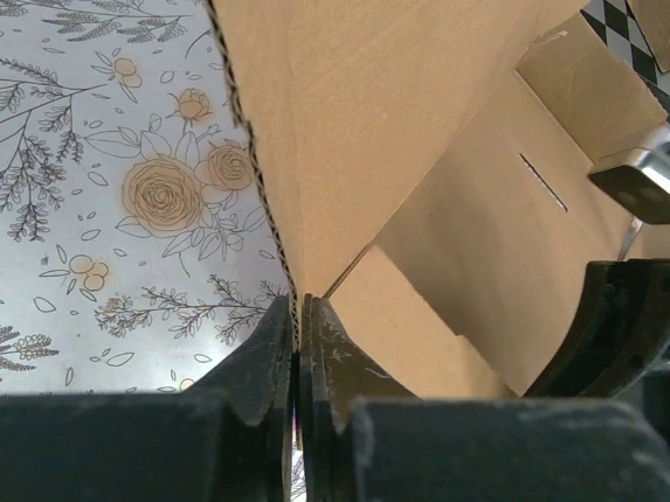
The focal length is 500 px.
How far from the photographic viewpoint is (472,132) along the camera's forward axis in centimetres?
34.6

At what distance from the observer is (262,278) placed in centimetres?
25.7

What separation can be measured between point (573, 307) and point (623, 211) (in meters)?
0.113

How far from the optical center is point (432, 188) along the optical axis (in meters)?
0.313

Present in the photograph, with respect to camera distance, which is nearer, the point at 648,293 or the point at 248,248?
the point at 648,293

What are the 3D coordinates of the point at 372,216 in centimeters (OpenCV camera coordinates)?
(1.5, -1.4, 20.4)

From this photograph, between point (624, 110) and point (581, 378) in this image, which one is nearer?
point (581, 378)

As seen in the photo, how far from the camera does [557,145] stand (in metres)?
0.389

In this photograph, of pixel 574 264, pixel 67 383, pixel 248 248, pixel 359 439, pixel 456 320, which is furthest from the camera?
pixel 574 264

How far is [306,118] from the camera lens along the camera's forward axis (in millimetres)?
131

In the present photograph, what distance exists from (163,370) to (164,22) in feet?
0.615

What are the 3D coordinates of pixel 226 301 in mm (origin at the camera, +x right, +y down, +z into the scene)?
(-53, 25, 244)

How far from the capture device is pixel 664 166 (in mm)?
211

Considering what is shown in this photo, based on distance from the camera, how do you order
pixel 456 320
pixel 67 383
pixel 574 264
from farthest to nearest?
1. pixel 574 264
2. pixel 456 320
3. pixel 67 383

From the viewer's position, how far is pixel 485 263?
0.318 metres

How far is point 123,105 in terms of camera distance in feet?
0.806

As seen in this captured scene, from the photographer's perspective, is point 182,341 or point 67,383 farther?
point 182,341

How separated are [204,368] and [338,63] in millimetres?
154

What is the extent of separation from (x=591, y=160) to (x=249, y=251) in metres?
0.295

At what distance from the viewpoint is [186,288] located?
23.6cm

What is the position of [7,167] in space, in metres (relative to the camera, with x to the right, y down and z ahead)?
(-0.143, -0.037, 0.211)

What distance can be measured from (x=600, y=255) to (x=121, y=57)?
0.342 m

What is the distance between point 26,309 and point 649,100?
427 mm
